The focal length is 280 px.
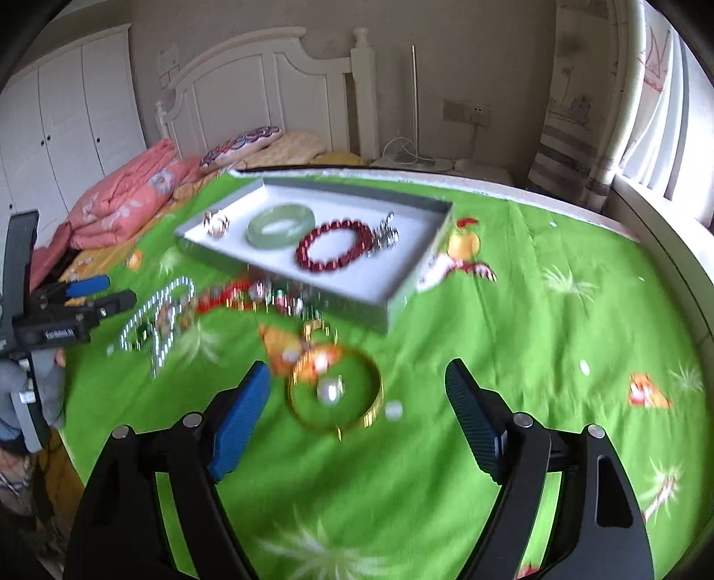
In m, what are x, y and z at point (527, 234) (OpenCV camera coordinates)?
(0.200, -0.073, 0.278)

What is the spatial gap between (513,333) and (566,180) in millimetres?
663

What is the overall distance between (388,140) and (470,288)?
0.998 meters

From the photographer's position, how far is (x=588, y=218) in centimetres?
31.2

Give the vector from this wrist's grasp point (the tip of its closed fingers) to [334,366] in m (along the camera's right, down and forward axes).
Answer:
(-0.017, 0.010, 0.047)

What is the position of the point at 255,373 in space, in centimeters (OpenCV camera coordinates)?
(-4.0, 3.0, 9.8)

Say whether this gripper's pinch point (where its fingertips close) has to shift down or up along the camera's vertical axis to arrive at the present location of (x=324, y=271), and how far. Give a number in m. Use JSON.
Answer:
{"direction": "up", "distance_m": 0.057}

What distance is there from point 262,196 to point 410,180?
0.232 metres

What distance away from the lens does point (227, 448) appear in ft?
0.218

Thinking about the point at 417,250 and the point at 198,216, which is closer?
the point at 417,250

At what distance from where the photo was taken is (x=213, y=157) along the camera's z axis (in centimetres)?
86.8

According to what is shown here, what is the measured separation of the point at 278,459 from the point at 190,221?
30.5cm

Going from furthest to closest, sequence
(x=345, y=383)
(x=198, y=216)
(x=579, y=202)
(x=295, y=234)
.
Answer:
(x=579, y=202)
(x=198, y=216)
(x=295, y=234)
(x=345, y=383)

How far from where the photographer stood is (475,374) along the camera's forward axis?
15.9 cm

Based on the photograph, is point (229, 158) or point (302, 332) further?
point (229, 158)

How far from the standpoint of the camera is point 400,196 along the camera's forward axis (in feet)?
0.981

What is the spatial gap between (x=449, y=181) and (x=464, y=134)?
693 millimetres

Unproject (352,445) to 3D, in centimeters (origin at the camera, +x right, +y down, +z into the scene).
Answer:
(-0.4, 8.4, 13.6)

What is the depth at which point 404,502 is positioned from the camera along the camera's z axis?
11.0cm

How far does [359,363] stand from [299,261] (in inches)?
4.70

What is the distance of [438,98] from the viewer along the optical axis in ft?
2.654

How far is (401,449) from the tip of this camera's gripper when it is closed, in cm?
5.3

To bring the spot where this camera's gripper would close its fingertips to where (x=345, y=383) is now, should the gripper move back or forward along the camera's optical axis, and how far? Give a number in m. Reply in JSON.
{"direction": "forward", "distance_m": 0.037}

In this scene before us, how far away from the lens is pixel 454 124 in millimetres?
855

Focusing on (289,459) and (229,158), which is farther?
(229,158)

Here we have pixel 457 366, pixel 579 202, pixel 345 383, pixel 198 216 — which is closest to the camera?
pixel 457 366

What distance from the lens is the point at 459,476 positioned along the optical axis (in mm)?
116
